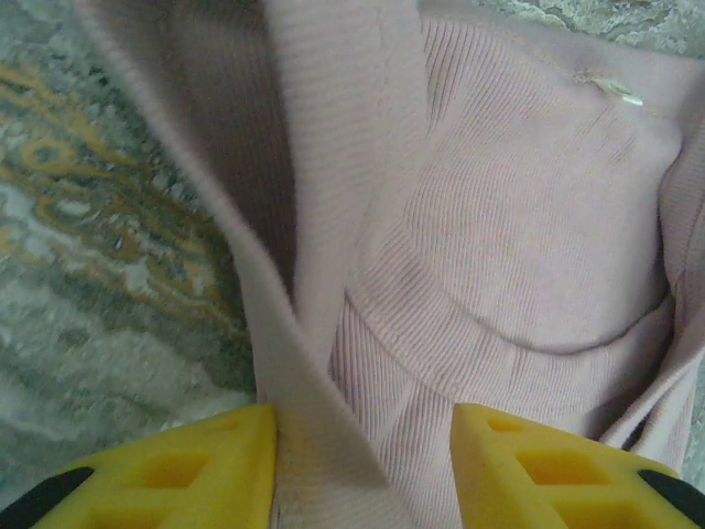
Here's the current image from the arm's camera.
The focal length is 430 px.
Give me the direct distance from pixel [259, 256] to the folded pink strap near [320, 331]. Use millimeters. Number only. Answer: 25
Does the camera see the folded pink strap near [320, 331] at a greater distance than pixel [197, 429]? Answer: yes
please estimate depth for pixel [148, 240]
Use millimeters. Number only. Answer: 90
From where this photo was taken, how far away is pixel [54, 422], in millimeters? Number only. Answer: 86
